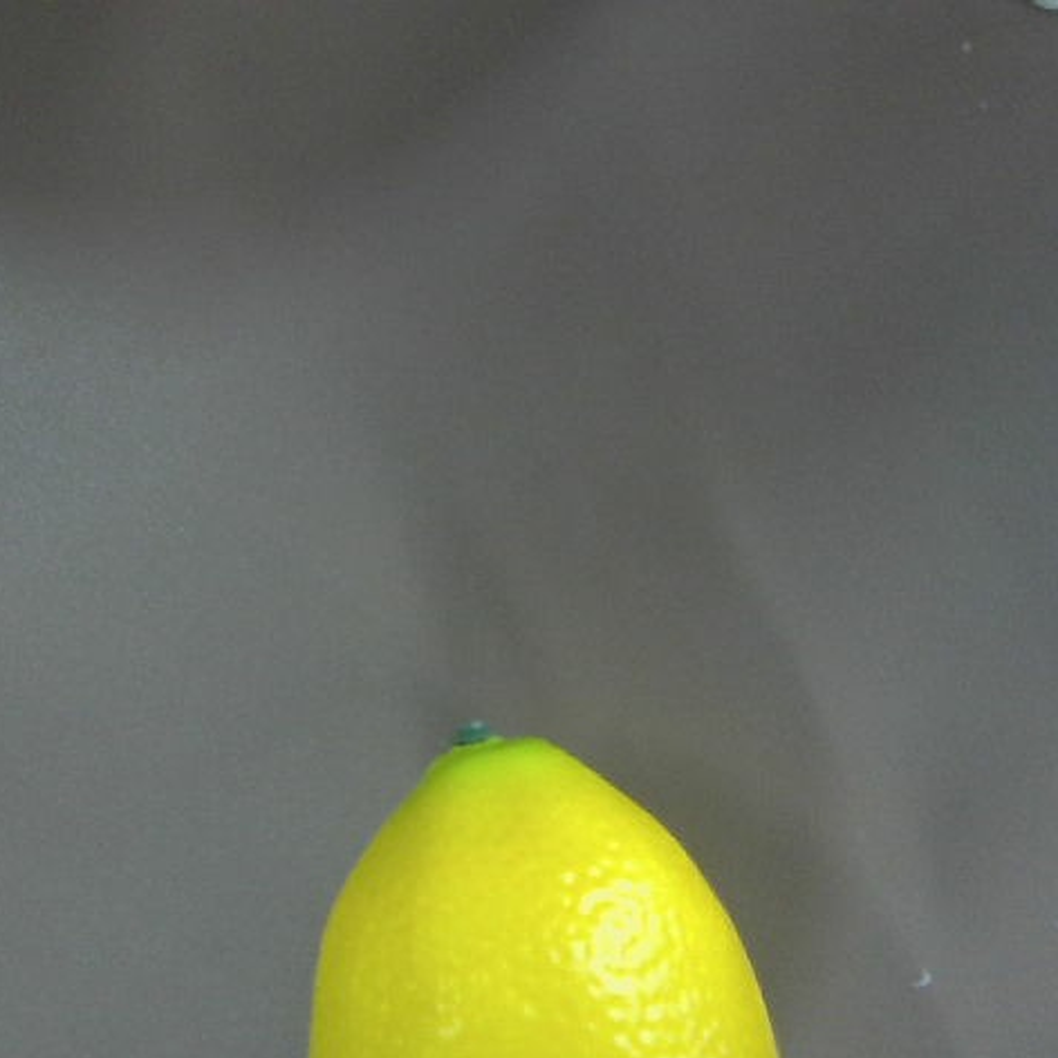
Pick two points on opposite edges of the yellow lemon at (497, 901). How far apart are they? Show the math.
True size ≈ 5.6 cm
Endpoints: (337, 901), (718, 901)
Size in the image = 718 - 337 = 381 px
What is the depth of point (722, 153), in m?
0.188
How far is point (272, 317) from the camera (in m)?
0.202
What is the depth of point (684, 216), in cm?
18.9
